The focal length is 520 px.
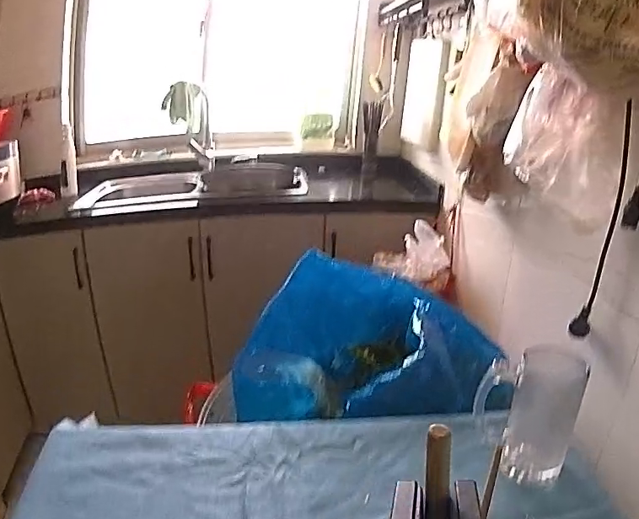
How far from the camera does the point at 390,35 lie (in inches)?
69.60

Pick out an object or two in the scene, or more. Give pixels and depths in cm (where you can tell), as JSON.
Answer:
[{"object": "glass mug", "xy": [543, 414]}, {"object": "blue plastic bag", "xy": [357, 347], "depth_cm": 93.9}]

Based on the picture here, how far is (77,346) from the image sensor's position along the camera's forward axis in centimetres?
158.2

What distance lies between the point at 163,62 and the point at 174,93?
1.181 feet

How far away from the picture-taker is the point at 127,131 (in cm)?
201.5

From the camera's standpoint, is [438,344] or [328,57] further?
[328,57]

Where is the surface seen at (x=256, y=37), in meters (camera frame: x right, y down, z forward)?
(-0.283, -0.885, 1.929)

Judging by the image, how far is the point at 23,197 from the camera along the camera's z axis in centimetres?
164.7

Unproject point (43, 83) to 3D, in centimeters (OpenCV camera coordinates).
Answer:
(-112.8, -74.0, 178.9)

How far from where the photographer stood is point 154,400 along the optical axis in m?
1.667

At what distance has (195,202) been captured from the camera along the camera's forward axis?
1498 millimetres

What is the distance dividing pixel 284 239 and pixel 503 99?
797 millimetres

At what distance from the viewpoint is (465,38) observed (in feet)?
4.122

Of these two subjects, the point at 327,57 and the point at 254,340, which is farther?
the point at 327,57

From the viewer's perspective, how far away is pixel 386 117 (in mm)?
1873

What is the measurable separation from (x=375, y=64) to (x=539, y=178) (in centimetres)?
135.8

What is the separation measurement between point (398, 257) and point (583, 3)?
98.1 cm
